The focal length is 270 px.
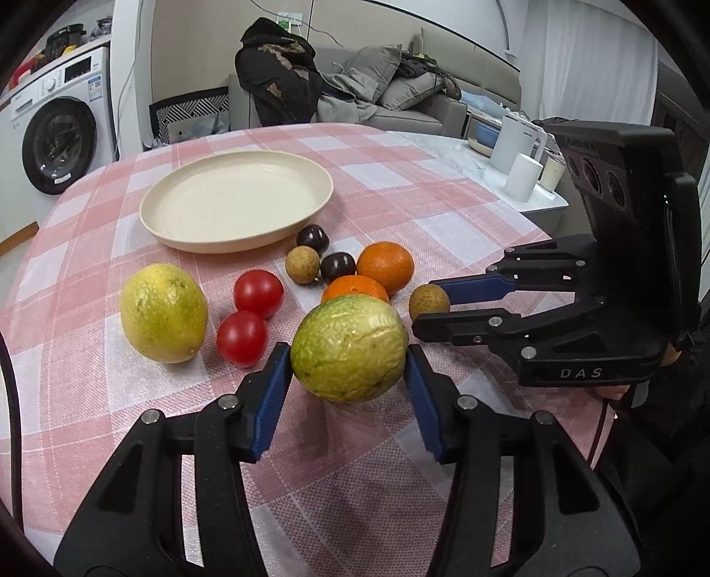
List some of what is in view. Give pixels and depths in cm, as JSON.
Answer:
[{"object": "green fruit", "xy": [349, 347], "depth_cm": 10.4}]

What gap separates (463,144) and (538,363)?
56.26 inches

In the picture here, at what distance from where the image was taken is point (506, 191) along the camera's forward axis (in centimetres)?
77.7

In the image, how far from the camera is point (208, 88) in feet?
4.778

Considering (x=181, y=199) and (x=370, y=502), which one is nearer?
(x=370, y=502)

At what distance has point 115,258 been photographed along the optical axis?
8.50 inches

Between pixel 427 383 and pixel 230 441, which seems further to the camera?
pixel 427 383

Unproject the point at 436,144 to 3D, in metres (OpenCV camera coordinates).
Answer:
(0.390, -0.591, 1.066)

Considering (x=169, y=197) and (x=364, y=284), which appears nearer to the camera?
(x=364, y=284)

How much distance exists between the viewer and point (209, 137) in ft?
1.676

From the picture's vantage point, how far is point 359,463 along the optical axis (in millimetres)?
133

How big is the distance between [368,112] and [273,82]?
2.044 feet

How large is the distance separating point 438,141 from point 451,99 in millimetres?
892

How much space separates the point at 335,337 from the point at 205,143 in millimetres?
576

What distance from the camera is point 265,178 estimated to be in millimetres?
354

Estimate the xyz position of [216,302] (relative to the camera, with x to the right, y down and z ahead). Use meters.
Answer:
(-0.108, 0.020, 0.204)

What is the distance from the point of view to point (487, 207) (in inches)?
16.23

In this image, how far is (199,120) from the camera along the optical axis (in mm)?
1586
